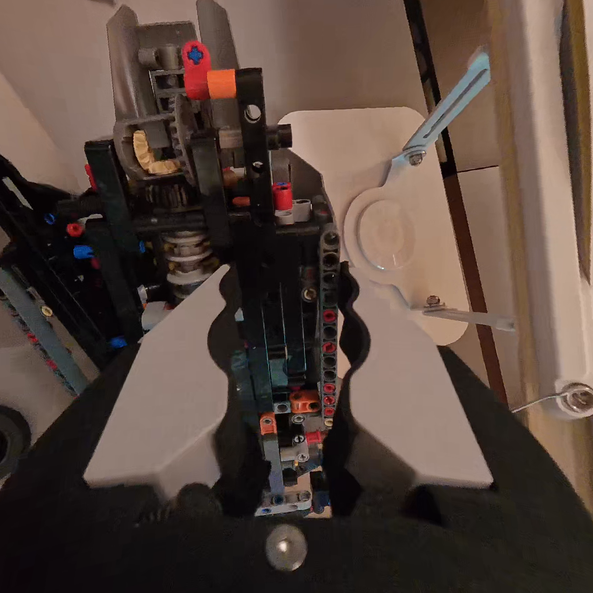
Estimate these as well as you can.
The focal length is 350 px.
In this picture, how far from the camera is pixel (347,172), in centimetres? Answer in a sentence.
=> Looking through the camera, pixel (347,172) is about 30.7 centimetres away.
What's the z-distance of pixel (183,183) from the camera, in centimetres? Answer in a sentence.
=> Along the camera's viewing axis, pixel (183,183) is 12.6 centimetres out.
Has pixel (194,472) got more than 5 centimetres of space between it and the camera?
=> yes
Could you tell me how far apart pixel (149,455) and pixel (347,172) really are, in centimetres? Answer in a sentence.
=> A string stretched from pixel (149,455) to pixel (347,172) would measure 28.7 centimetres.
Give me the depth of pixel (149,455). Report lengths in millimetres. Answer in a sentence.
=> Measured from the camera, pixel (149,455) is 64 millimetres away.
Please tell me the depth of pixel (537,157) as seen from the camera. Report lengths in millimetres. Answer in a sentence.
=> Along the camera's viewing axis, pixel (537,157) is 138 millimetres out.
